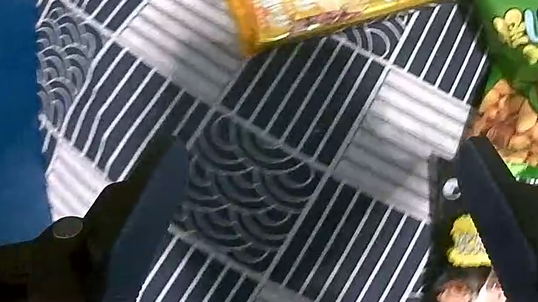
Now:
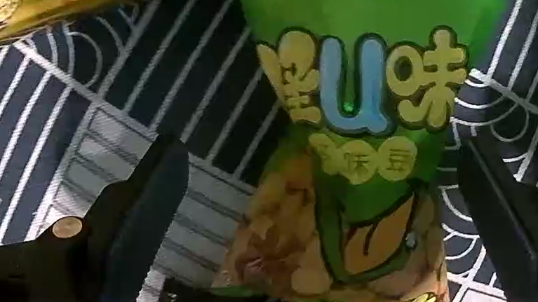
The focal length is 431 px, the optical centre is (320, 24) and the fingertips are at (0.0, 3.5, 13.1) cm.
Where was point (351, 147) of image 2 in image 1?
out of view
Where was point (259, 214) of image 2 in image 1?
[487, 109]
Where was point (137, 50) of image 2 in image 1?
[408, 38]
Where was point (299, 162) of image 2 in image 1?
[502, 81]
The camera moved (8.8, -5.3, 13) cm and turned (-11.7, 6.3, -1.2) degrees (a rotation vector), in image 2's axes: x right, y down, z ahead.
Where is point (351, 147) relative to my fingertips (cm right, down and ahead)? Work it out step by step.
In image 1: out of view, so can't triangulate
Estimated depth ~ 8.6 cm
Right of the camera = (x - centre x) * depth / focal length = (351 - 320) * 8.6 / 431 = 0.6 cm
Down from the camera = (y - centre y) * depth / focal length = (147 - 24) * 8.6 / 431 = 2.5 cm
Offset = (right, down, depth) - fingertips = (0.6, 2.5, 8.6) - (0.0, 3.5, 13.1) = (0.6, -1.0, -4.5) cm
Between the fingers? no
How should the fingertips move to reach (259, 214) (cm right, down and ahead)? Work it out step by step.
In image 1: (487, 109)
Lens distortion: large, but it mostly cancels out here
Without the rotation = (487, 109) rotated by (11.7, -6.3, 1.2) degrees = (431, 21)
Shift in y = 21 - 214 = -193 px
Pixels from centre = 21 - 24 = -3 px
Depth = (focal length * move down - pixels from centre * move ahead) / shift = (431 * (-5.3) - (-3) * 13) / (-193) = (-2284.3 - (-39)) / (-193) = -2245.3 / (-193) = 11.6 cm
Right of the camera ~ -1.8 cm
Down from the camera ~ 5.5 cm
Offset = (right, down, depth) - fingertips = (-1.8, 5.5, 11.6) - (0.0, 3.5, 13.1) = (-1.8, 2.0, -1.5) cm
Between the fingers? maybe
